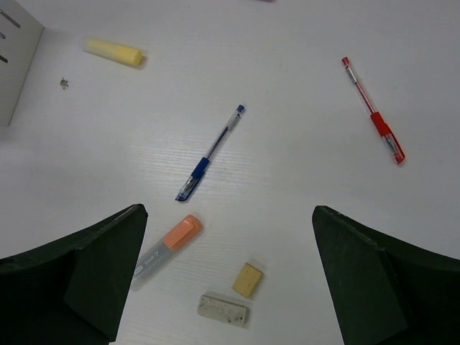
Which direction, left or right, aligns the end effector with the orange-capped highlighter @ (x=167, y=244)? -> left
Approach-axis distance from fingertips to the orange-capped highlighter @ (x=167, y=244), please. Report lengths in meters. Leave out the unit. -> 0.073
